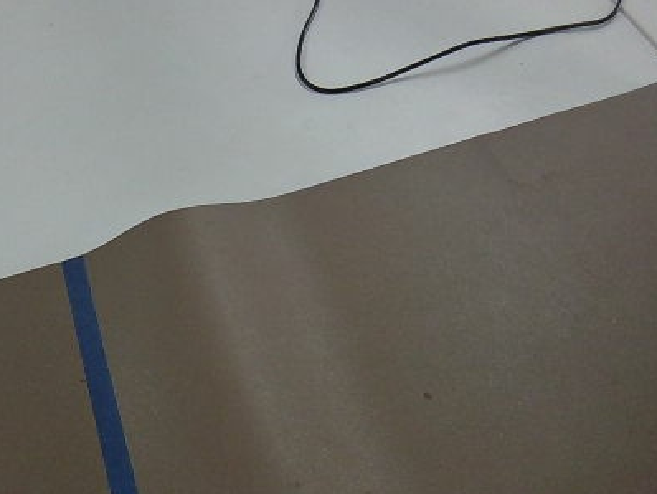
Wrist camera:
**Could you estimate how far the surface at (294, 61) is from the camera? I need it in millimeters.**
578 millimeters

**If you measured straight from the surface at (180, 111) to the surface at (195, 14) with a ruler, what would you get? I need it in millimeters.**
107 millimeters

**In terms of depth, which comes first from the camera: the surface at (195, 14) or the surface at (408, 141)?**
the surface at (408, 141)

**Please tell me the depth of the surface at (180, 111) as seen from the camera. I need it in millimeters.**
549 millimeters

**Can you tell me whether the surface at (187, 238) or the surface at (316, 88) is closer to the camera?**
the surface at (187, 238)

**Depth reading at the surface at (268, 369)? I need it in millimeters.**
306 millimeters

